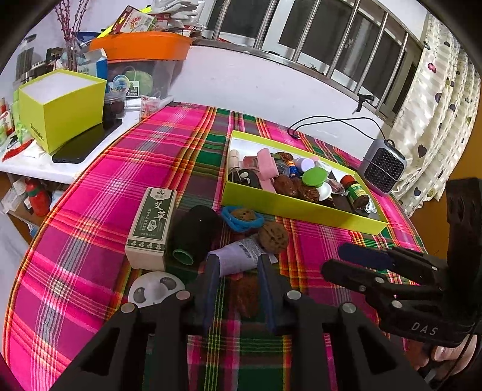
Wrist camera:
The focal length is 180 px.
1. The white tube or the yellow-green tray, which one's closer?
the white tube
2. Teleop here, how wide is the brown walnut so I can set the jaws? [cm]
2.8 centimetres
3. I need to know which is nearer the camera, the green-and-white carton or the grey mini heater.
the green-and-white carton
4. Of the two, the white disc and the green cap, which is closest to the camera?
the white disc
